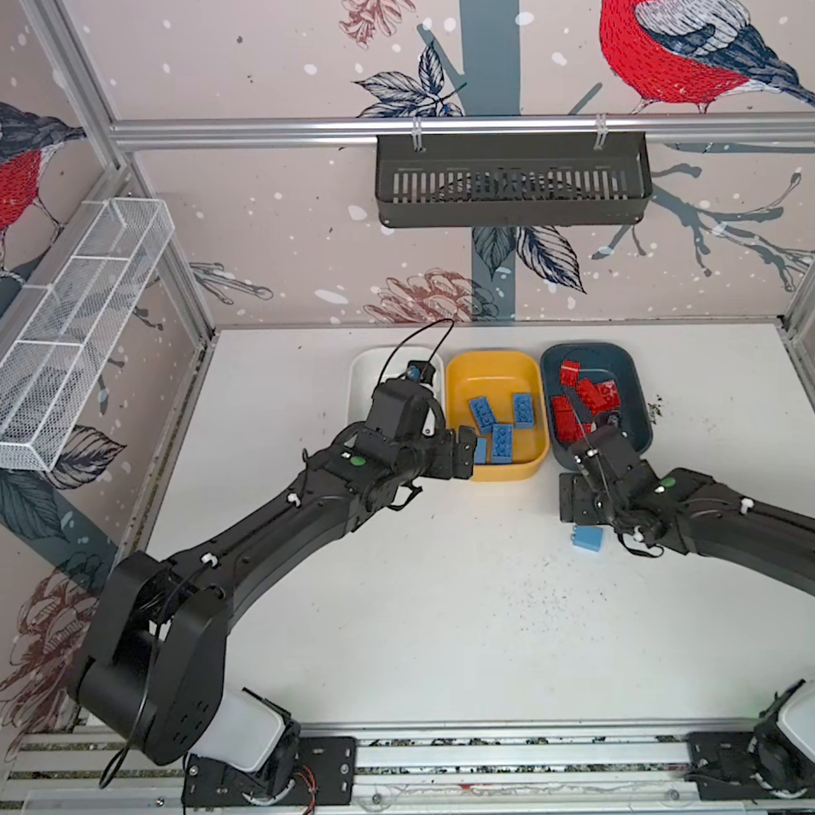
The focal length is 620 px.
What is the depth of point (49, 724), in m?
0.822
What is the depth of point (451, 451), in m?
0.775
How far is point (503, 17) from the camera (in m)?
0.867
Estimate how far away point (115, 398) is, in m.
0.988
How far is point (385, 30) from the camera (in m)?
0.871
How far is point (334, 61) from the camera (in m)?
0.896
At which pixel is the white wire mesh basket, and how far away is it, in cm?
(19, 420), 70.7 cm
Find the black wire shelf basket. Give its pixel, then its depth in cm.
(465, 181), 108.1 cm
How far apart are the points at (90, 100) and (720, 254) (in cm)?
106.5
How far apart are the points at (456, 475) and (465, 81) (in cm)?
58.6
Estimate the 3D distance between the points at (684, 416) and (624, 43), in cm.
60.3
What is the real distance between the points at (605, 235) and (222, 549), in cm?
87.7
